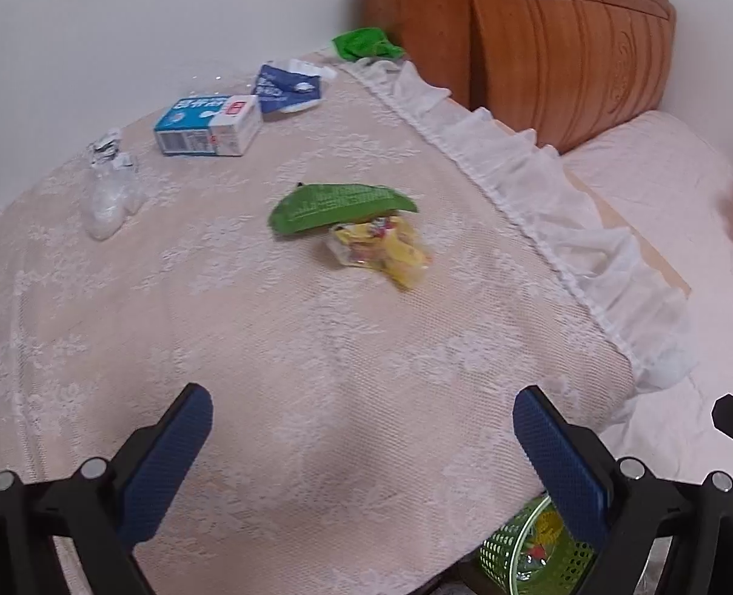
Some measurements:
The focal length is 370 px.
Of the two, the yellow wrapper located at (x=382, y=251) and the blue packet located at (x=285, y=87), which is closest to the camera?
The yellow wrapper.
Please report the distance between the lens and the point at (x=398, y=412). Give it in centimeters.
Roughly 22.1 cm.
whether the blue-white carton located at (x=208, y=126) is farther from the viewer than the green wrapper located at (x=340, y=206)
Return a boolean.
True
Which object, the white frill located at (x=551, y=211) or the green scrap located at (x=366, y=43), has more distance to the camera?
The green scrap.
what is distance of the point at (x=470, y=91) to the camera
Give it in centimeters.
Roughly 54.5 cm.
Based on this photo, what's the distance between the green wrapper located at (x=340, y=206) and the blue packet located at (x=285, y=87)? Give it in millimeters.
Roughly 199 mm.
